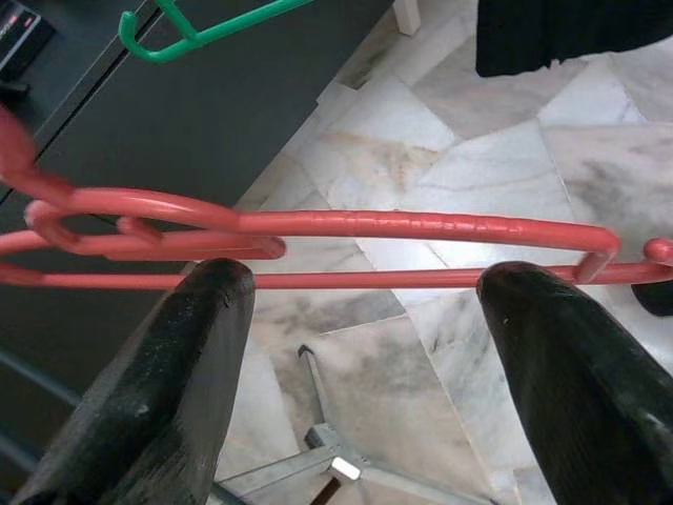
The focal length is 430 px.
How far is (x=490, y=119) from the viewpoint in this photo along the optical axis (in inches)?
35.30

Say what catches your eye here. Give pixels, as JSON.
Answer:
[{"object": "red hanger", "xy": [346, 226]}]

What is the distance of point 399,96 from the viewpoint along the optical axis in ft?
3.231

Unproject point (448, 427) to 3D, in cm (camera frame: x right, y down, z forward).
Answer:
(18.7, 31.2, 74.7)

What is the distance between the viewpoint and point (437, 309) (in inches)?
32.06

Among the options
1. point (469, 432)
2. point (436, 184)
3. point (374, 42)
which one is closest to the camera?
point (469, 432)

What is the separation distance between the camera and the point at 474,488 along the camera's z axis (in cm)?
70.5

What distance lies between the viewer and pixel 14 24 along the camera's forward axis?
1.726ft

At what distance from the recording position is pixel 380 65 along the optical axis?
40.51 inches

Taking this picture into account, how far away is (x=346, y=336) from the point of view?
86.0 centimetres

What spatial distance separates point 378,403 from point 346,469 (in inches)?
12.18

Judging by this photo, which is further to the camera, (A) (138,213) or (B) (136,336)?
(A) (138,213)

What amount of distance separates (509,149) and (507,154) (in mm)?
10

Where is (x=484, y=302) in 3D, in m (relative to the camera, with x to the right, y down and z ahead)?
(0.034, 0.012, 0.101)

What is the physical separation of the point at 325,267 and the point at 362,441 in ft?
1.159

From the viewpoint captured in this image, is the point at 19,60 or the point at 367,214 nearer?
the point at 367,214

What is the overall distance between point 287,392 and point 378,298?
0.269 m

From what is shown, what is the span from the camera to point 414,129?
0.946 metres
